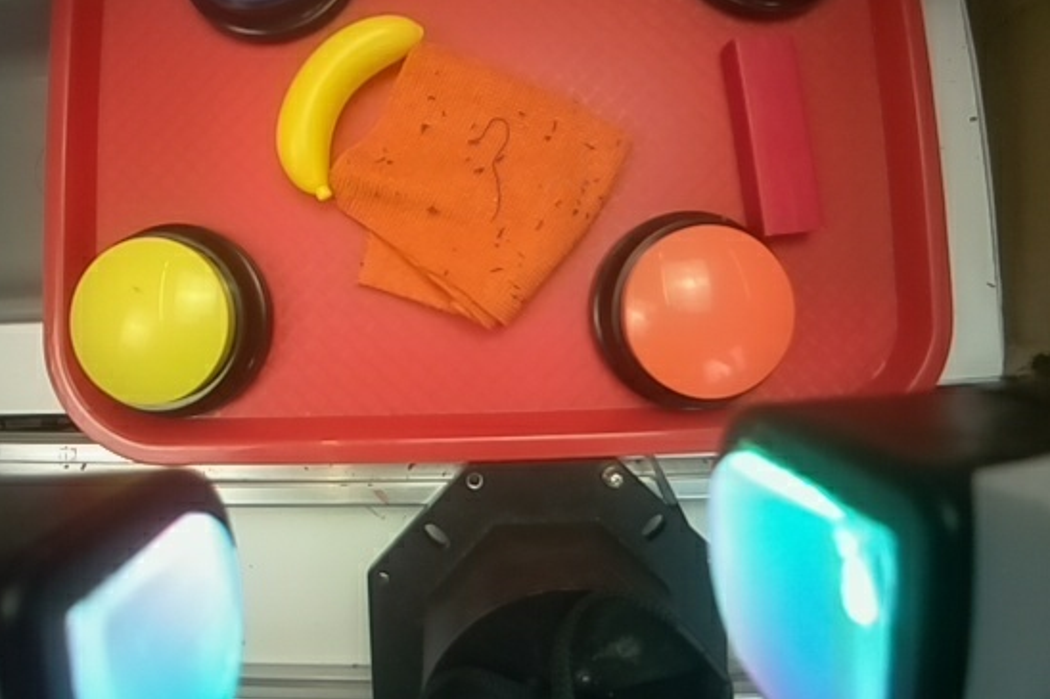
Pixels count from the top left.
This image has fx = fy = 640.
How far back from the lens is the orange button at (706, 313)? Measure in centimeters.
It's 25.8 cm away.
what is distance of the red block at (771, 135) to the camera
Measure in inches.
The depth is 11.2 in.
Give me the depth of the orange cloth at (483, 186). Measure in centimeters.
The orange cloth at (483, 186) sits about 27.4 cm away.
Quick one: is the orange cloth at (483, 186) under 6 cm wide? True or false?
False
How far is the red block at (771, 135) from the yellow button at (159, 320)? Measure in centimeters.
Straight line: 27.7 cm.
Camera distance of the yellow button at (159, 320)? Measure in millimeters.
252 mm from the camera.
